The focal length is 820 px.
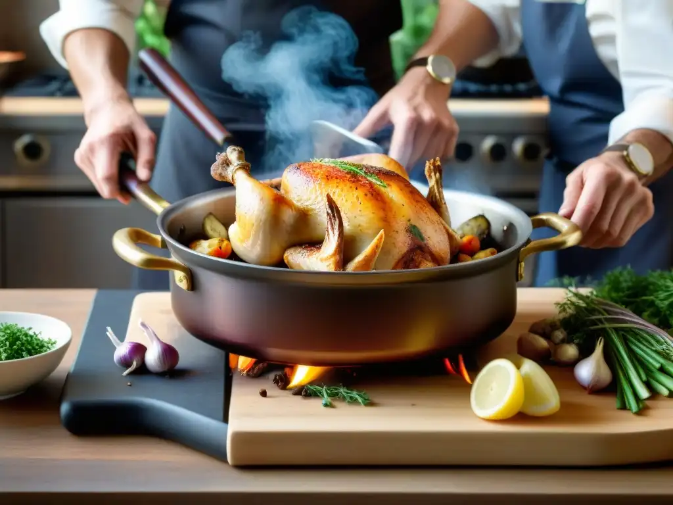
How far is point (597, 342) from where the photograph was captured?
1216 mm

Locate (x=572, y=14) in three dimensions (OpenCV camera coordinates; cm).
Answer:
(63, -63, 218)

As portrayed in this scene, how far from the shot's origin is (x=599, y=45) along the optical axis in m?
2.12

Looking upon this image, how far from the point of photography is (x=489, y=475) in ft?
3.34

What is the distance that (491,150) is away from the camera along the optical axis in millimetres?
2889

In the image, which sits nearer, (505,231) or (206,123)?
(505,231)

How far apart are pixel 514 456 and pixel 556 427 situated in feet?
0.22

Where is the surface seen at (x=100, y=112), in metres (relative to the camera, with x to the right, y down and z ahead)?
(-0.48, -0.29, 1.67)

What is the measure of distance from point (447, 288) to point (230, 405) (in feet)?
1.07

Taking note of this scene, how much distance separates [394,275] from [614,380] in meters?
0.40

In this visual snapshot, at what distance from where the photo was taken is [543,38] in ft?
7.30

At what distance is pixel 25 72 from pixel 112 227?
39.8 inches

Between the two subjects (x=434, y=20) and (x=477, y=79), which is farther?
(x=477, y=79)

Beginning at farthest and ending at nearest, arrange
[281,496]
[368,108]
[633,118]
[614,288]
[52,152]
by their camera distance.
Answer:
[52,152] → [368,108] → [633,118] → [614,288] → [281,496]

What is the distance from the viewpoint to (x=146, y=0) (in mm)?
2111

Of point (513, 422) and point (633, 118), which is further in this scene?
point (633, 118)

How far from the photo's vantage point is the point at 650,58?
1904mm

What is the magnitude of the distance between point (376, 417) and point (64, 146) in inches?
86.6

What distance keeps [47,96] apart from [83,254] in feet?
1.98

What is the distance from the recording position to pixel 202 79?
7.03ft

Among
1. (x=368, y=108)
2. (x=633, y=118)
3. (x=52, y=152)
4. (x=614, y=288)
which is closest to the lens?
(x=614, y=288)

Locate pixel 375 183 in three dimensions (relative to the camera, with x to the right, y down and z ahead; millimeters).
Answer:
(57, -101, 1204)

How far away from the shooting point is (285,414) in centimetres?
105
